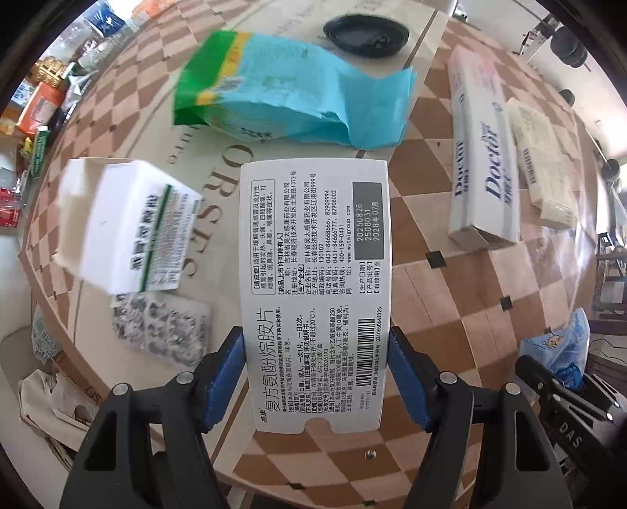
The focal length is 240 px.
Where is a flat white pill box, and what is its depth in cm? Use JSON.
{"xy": [315, 289], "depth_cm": 12.0}
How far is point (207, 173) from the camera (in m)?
0.239
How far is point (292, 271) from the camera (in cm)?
11.9
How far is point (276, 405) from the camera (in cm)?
11.6
